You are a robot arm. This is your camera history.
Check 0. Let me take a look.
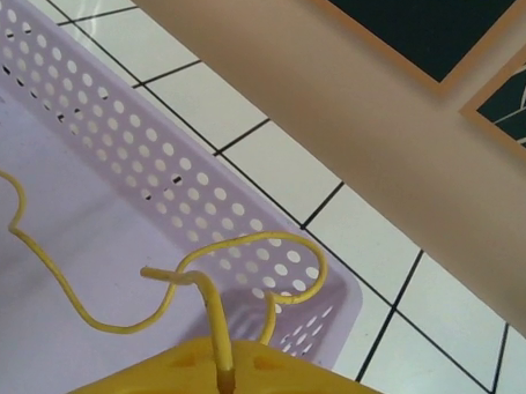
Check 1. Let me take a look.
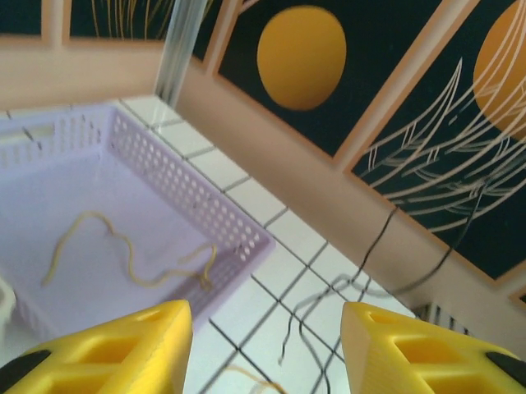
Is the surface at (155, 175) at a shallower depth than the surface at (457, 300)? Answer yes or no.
Yes.
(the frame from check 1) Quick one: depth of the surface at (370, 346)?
About 7.1 cm.
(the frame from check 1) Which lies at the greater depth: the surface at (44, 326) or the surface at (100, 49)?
The surface at (100, 49).
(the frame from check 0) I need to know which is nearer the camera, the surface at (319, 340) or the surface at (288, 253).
The surface at (319, 340).
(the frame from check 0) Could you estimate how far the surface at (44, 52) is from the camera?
About 29.9 cm.
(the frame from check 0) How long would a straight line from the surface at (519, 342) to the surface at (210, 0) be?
About 47.1 cm.
